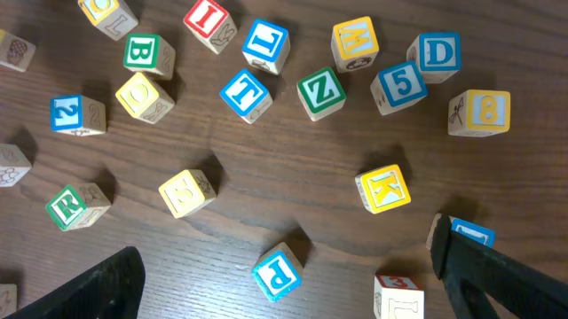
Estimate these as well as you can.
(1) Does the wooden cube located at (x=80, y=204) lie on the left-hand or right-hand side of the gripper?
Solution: Going by the photo, left.
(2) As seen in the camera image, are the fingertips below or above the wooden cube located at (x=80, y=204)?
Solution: In the camera image, the fingertips are below the wooden cube located at (x=80, y=204).
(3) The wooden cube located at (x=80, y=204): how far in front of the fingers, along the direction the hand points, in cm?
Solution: The wooden cube located at (x=80, y=204): 12.8 cm.
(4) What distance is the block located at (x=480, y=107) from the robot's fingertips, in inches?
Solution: 8.0 in in a straight line.
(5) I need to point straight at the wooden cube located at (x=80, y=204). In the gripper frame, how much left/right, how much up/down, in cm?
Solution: Move 16.9 cm left and 6.3 cm down.
